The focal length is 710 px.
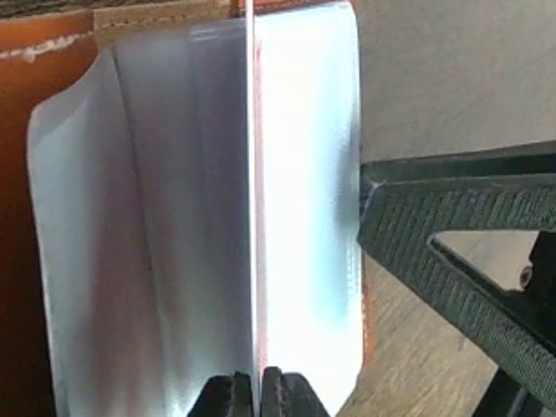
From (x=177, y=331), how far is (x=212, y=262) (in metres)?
0.013

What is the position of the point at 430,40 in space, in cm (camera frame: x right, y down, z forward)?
(4.9, -5.5, 22.8)

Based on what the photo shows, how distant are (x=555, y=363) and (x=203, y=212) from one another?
8.8 cm

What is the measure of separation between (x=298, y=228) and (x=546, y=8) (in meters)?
0.268

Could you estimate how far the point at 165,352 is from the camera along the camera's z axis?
118 mm

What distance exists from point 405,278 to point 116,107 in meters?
0.084

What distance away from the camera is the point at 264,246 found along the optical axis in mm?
129

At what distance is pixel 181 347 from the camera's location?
4.68 inches

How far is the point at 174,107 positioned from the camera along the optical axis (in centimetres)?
11.3

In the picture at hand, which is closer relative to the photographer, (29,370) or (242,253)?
(29,370)

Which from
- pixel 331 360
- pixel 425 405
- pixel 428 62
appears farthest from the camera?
pixel 425 405

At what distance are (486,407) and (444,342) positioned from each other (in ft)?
0.289

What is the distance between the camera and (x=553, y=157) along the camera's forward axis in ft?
0.585

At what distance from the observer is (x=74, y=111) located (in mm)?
97

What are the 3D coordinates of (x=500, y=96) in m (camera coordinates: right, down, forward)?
(0.094, -0.048, 0.299)

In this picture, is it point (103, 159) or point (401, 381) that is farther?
point (401, 381)

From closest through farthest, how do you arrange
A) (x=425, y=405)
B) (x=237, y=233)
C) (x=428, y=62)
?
1. (x=237, y=233)
2. (x=428, y=62)
3. (x=425, y=405)

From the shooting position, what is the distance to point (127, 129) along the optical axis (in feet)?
0.351

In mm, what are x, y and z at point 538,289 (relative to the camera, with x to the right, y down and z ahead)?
(69, 21, 192)

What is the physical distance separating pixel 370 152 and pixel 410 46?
0.130 feet

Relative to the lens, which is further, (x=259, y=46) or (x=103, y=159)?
(x=259, y=46)

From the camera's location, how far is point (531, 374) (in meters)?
0.158

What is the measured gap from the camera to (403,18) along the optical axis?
208 mm
